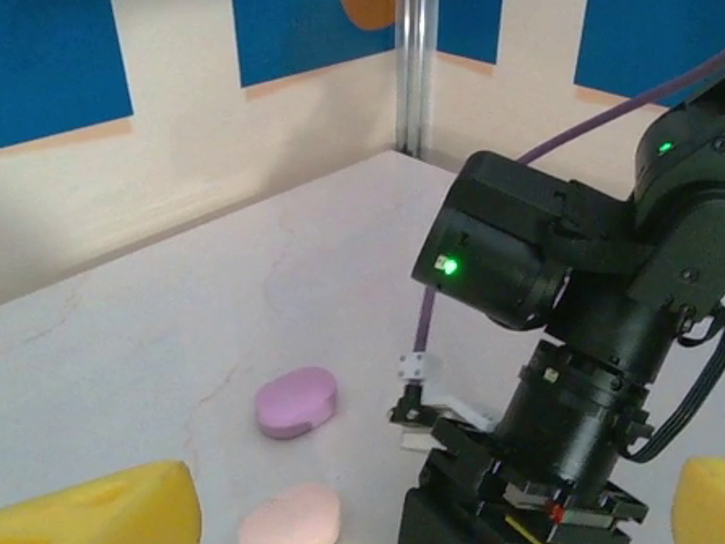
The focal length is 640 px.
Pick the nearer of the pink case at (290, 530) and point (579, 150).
the pink case at (290, 530)

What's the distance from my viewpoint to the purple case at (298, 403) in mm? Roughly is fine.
443 millimeters

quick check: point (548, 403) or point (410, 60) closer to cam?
point (548, 403)

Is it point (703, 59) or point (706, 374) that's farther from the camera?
point (703, 59)

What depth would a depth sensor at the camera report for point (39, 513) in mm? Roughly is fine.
77 millimeters

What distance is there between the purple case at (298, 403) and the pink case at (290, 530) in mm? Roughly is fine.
97 millimeters

